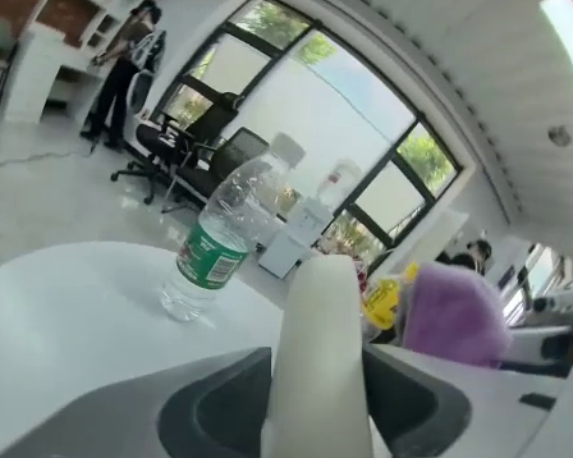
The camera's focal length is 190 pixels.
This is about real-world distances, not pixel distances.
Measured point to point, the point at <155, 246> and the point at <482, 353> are 62 in apart.
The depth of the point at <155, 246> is 49 in.
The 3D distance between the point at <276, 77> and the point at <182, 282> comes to 105 in.
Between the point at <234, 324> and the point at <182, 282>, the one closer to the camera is the point at <182, 282>.
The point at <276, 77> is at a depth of 82 in.
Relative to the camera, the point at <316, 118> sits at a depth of 85 in.
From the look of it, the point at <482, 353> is 3 in from the camera.
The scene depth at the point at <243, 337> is 10 in.
